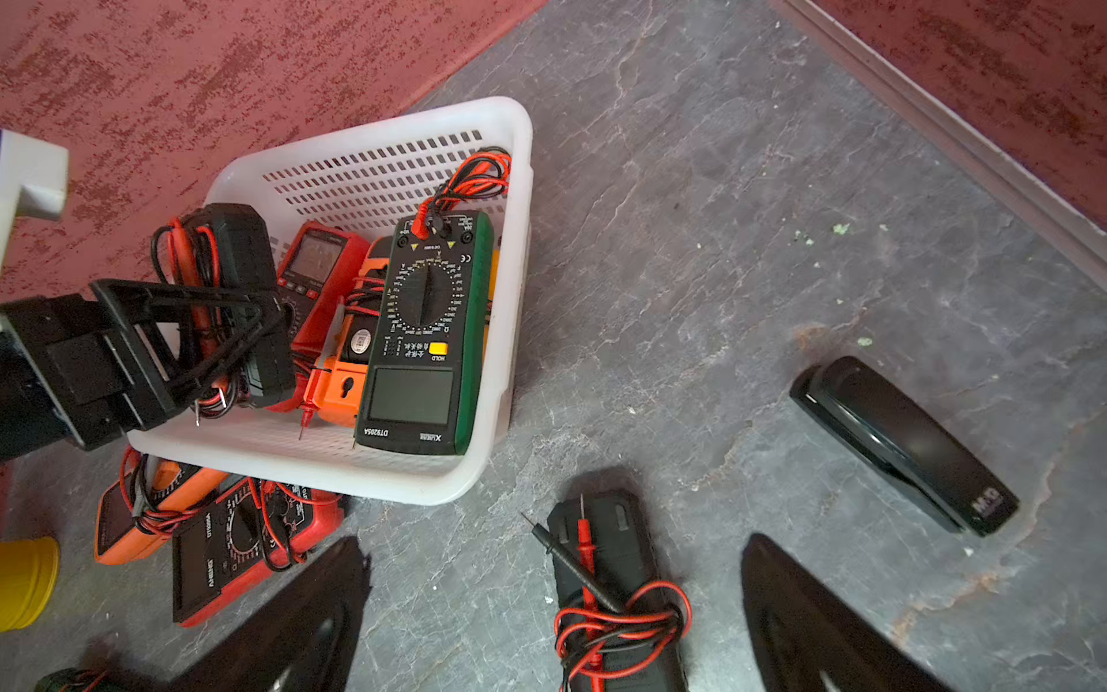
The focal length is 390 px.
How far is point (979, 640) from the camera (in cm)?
20.3
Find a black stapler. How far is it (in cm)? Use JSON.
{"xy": [905, 443], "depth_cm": 20.3}
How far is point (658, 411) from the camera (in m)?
0.29
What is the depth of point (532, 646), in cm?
27.6
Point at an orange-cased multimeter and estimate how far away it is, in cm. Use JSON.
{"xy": [119, 542], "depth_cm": 37.7}
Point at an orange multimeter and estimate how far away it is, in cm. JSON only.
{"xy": [326, 383], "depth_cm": 32.9}
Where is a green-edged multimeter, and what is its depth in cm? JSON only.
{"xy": [425, 335], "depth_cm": 27.7}
